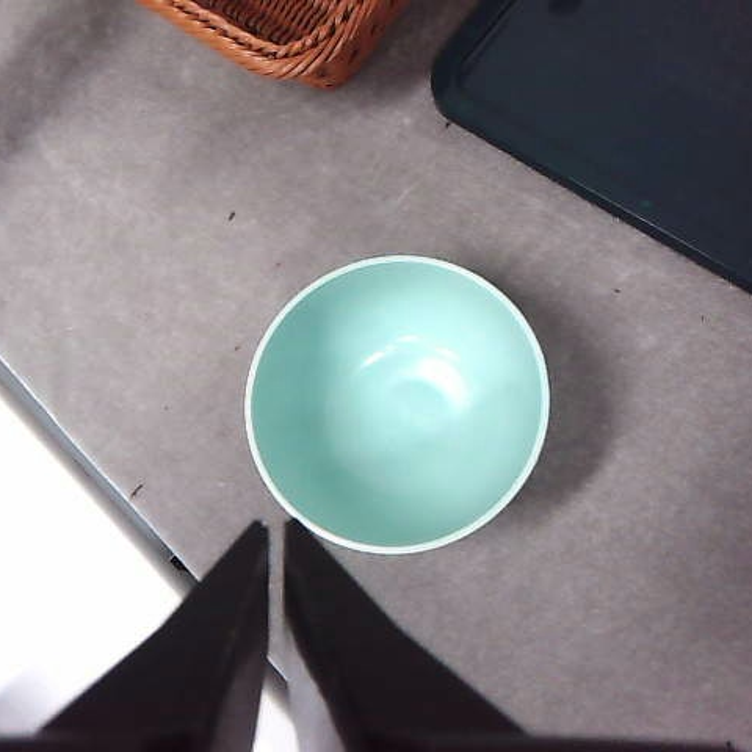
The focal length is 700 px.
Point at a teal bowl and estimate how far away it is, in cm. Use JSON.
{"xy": [394, 400], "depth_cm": 33.4}
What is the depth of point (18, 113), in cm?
46.9
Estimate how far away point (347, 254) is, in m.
0.361
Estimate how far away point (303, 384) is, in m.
0.322
